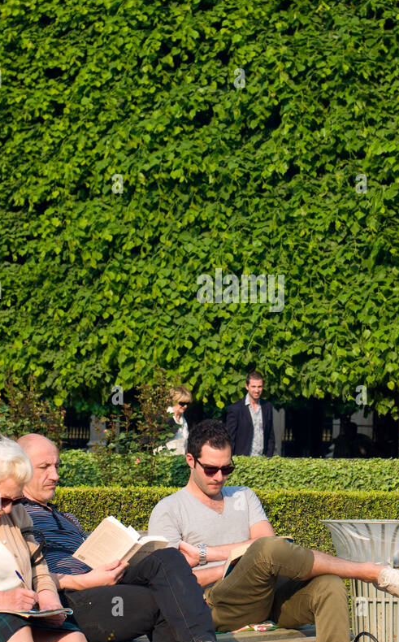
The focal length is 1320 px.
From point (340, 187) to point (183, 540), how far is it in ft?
24.7

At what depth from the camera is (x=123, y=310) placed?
14205 mm

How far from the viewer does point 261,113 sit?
1361cm

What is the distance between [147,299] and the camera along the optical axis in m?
14.1

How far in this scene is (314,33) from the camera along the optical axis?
1352 cm

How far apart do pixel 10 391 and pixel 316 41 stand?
503 cm

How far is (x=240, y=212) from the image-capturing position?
1379 centimetres

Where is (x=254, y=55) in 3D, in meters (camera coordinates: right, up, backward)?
(0.58, 2.76, -13.75)

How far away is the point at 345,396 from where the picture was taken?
13.3 meters

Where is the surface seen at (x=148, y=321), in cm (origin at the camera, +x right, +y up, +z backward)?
(-54, 0, -1397)

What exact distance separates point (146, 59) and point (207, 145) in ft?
4.04

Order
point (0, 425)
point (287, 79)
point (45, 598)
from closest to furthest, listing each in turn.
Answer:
point (45, 598)
point (0, 425)
point (287, 79)

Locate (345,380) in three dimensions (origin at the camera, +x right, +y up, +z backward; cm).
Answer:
(147, -60, -1319)

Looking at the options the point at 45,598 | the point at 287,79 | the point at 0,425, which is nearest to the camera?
the point at 45,598

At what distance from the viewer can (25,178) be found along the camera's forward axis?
14921mm

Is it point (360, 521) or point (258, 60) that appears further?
point (258, 60)

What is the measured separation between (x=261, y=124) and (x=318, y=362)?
100 inches

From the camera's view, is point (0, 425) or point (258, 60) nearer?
point (0, 425)

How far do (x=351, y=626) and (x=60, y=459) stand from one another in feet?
15.6

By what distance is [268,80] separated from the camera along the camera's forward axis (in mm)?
13670

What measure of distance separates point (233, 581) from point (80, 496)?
142cm

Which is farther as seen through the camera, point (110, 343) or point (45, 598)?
point (110, 343)

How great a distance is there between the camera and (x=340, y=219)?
43.7ft
